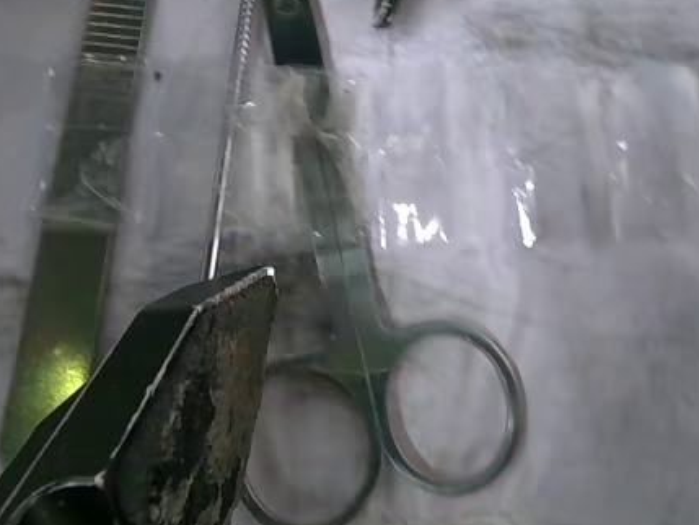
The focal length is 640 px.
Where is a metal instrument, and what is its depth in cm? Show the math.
Position in the image: (80, 212)
Endpoints: (57, 156), (121, 168)
Size in pixels = sqrt((121 - 57)**2 + (168 - 156)**2) = 65 px
Actual size ~ 1.1 cm
Distance from the camera = focal length * actual size / size in pixels = 640 * 1.1 / 65 = 10.8 cm
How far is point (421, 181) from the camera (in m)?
0.12
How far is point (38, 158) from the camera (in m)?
0.11
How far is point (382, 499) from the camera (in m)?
0.10
